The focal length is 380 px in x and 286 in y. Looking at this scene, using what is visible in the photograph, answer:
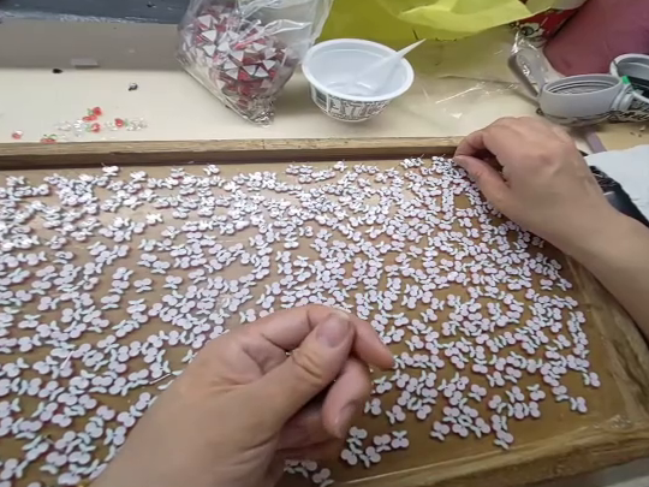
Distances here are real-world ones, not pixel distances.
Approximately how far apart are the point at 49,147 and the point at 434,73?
33.1 cm

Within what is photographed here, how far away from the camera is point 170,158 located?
0.853 feet

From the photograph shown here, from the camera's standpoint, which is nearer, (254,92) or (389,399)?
(389,399)

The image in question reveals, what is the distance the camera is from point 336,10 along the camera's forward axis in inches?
11.36

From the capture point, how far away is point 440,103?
320mm

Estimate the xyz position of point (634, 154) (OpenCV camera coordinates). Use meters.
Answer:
(0.263, -0.099, 0.291)

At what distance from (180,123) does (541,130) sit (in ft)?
0.88

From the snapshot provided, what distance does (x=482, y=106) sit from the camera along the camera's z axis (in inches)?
12.90

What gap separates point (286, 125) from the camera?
297 mm

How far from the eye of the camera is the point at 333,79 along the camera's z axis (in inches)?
11.34

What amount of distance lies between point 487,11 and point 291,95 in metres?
0.17

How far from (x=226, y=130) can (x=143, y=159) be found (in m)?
0.07

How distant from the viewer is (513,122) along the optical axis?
244 mm

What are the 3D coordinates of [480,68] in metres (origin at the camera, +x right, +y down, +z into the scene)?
(0.162, -0.239, 0.345)

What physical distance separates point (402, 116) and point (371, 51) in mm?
78

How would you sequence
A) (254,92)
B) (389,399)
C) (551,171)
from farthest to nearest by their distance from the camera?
(254,92) > (389,399) > (551,171)

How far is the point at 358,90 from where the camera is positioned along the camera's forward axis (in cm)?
30.7

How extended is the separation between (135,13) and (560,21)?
429 millimetres

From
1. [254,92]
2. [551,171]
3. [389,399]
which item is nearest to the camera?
[551,171]

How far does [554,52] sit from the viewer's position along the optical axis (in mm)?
356

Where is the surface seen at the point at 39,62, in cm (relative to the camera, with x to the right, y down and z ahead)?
(-23.3, -19.6, 29.4)

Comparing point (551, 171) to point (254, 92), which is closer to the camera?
point (551, 171)
